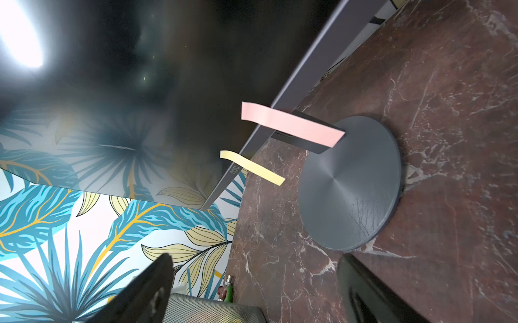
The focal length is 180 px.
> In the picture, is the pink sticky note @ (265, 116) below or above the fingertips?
Above
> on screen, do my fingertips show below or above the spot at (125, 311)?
Above
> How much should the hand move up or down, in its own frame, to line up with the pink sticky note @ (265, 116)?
Up 5.3 centimeters
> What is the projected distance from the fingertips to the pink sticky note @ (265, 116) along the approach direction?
About 7.7 centimeters
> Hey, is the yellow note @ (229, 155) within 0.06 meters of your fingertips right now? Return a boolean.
False
